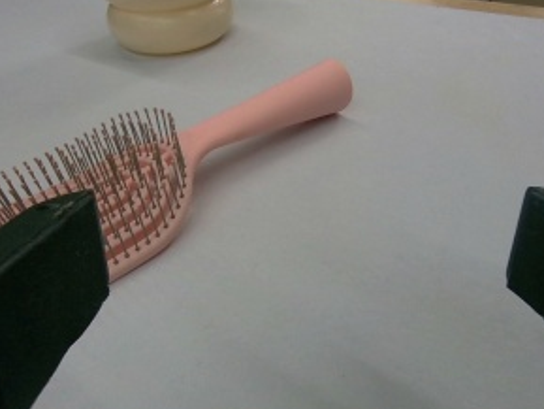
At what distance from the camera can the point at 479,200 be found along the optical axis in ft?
0.60

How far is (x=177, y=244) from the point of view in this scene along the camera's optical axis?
0.18 metres

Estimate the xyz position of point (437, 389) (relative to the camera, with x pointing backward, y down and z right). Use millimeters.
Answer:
(-122, 56, 50)

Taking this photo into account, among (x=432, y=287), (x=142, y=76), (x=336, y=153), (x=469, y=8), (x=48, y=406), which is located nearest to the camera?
(x=48, y=406)

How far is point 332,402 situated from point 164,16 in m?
0.29

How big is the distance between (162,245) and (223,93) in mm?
138

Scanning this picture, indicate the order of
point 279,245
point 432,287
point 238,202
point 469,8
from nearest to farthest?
point 432,287 → point 279,245 → point 238,202 → point 469,8

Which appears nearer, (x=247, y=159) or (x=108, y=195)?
(x=108, y=195)

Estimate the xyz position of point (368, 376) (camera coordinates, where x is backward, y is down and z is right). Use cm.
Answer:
(-12.7, 5.4, 3.0)

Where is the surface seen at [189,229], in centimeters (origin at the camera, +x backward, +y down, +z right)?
(-18.3, 1.1, -3.7)

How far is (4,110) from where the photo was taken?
27.5 centimetres

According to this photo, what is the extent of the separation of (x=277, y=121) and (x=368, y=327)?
0.12 m

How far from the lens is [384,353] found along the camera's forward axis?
133 mm

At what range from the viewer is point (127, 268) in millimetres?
165

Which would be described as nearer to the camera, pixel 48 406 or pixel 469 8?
pixel 48 406

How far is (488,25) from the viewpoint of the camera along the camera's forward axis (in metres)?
0.33

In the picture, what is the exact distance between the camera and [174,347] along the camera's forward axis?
0.14 meters

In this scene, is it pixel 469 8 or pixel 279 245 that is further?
pixel 469 8

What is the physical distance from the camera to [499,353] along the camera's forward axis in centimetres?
12.9

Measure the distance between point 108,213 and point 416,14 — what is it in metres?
0.32

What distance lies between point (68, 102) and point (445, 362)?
271mm

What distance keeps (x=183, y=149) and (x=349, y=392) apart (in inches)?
5.10

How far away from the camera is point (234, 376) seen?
0.13m
